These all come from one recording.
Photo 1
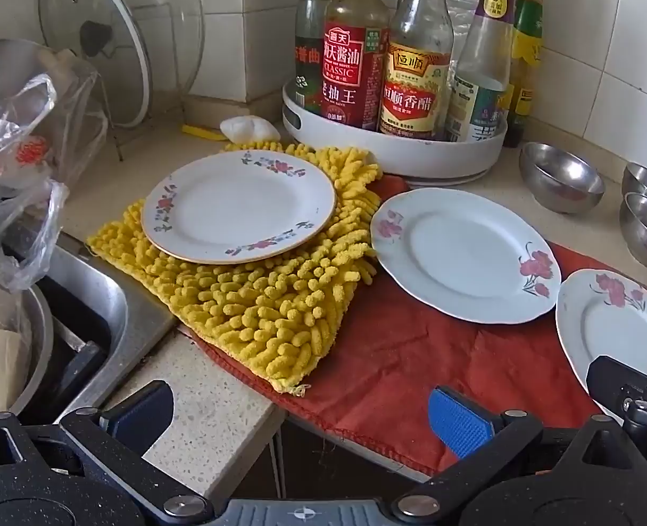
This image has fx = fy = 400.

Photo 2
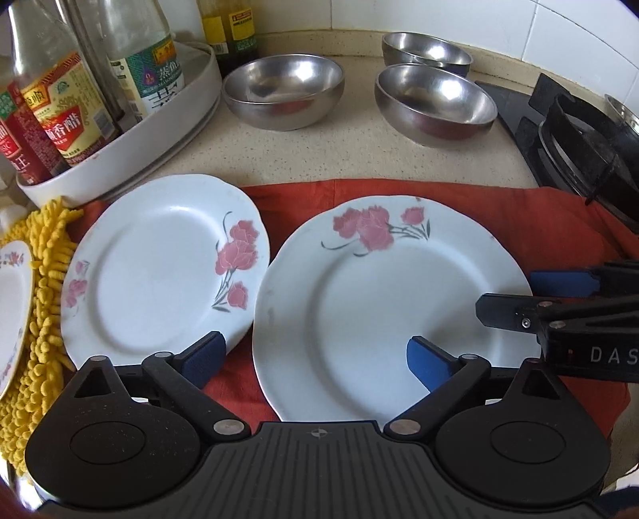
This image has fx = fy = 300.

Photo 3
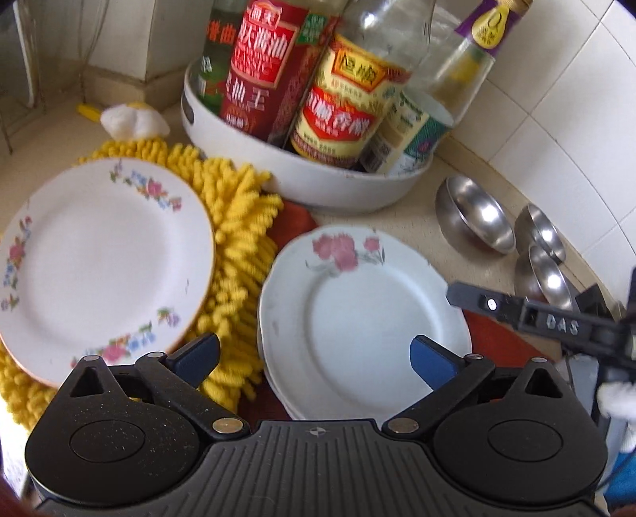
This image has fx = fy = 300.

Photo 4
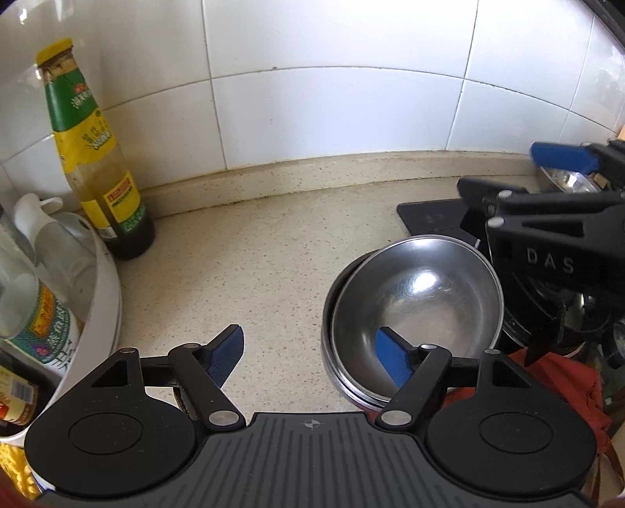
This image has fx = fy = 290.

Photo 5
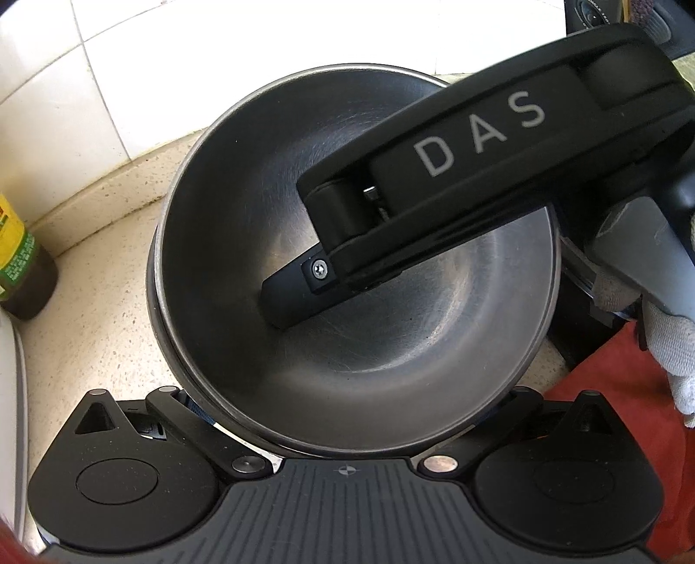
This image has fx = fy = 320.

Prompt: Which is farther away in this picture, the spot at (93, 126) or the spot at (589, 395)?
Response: spot at (93, 126)

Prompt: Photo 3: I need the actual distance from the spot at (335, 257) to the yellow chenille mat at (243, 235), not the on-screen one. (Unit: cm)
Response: 7.5

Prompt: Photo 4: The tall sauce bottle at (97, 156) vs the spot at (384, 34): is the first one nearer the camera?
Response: yes

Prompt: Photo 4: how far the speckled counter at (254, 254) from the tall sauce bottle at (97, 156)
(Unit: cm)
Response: 19.2

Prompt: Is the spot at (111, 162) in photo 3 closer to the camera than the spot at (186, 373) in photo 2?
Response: no

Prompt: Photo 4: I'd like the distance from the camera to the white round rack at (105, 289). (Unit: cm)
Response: 22.0

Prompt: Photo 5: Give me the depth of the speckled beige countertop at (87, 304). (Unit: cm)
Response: 18.8

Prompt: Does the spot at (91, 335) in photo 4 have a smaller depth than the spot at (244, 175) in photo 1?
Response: yes

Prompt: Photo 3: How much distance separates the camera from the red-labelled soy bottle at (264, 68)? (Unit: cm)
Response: 16.1

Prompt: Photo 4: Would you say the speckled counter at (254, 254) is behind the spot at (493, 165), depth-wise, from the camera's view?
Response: no

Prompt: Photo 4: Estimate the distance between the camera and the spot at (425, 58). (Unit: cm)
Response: 26.0

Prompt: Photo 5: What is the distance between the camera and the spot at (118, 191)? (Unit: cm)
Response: 22.6

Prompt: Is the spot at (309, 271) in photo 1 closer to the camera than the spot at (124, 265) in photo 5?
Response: no

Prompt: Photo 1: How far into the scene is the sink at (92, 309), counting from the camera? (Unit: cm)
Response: 28.7

